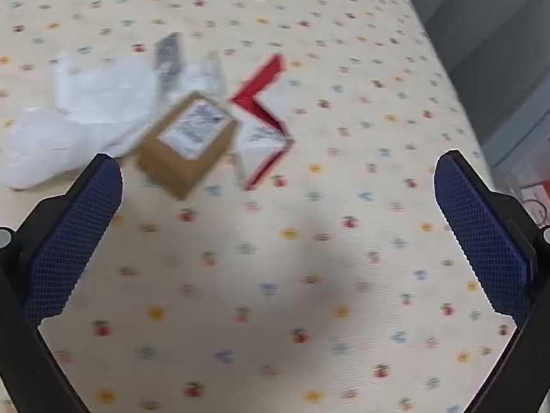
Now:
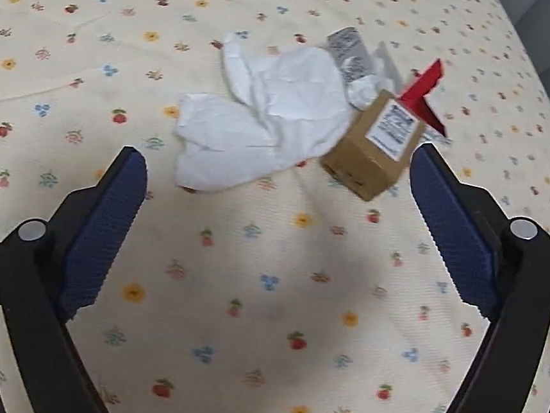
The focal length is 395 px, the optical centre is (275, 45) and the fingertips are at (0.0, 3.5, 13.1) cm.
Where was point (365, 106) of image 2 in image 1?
[169, 108]
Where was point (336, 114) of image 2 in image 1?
[138, 117]
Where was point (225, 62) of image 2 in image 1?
[54, 77]
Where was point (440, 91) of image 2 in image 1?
[289, 86]
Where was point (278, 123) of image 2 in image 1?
[74, 127]
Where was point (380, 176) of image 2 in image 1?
[177, 175]
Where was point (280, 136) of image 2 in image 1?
[74, 139]
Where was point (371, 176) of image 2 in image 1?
[170, 175]
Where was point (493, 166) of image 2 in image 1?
[354, 160]
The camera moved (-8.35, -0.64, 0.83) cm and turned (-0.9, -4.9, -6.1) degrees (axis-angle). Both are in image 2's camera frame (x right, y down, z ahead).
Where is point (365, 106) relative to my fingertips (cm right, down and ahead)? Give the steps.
Same point in image 1: (169, 108)
Lens distortion: small
Without the rotation = (169, 108) rotated by (0.9, 4.9, 6.1) degrees = (199, 91)
Parallax in x = 199 - 365 = -166 px
Pixels from centre = 199 - 275 = -76 px
Depth = (focal length * move right - pixels from centre * move ahead) / parallax = (395 * (-8.35) - (-76) * 0.83) / (-166) = (-3298.25 - (-63.08)) / (-166) = -3235.17 / (-166) = 19.5 cm
Right of the camera ≈ 4.6 cm
Down from the camera ≈ 3.1 cm
Offset = (right, down, depth) - fingertips = (4.6, 3.1, 19.5) - (0.0, 3.5, 13.1) = (4.6, -0.4, 6.4) cm
If I closed now, would that point be between the fingertips? no
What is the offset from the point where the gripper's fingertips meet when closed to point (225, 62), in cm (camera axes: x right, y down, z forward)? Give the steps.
Same point in image 1: (54, 77)
Lens distortion: too large to triangulate
Depth ≈ 20.6 cm
Right of the camera = (x - centre x) * depth / focal length = (225 - 275) * 20.6 / 395 = -2.6 cm
Down from the camera = (y - centre y) * depth / focal length = (62 - 45) * 20.6 / 395 = 0.9 cm
Offset = (right, down, depth) - fingertips = (-2.6, 0.9, 20.6) - (0.0, 3.5, 13.1) = (-2.6, -2.6, 7.5) cm
If I closed now, would that point be between the fingertips? no
